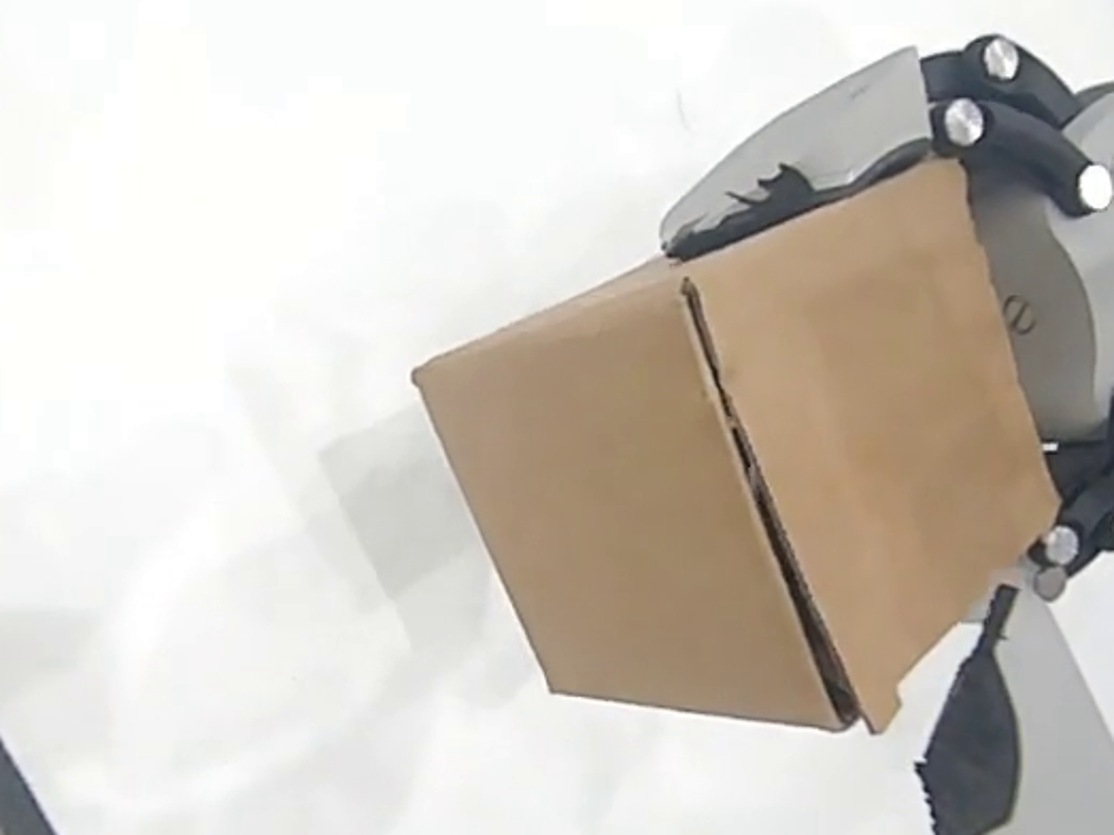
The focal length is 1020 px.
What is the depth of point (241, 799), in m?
0.269
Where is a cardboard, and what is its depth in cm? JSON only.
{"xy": [740, 476], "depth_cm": 15.4}
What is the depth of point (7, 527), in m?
0.247
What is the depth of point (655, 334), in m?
0.153
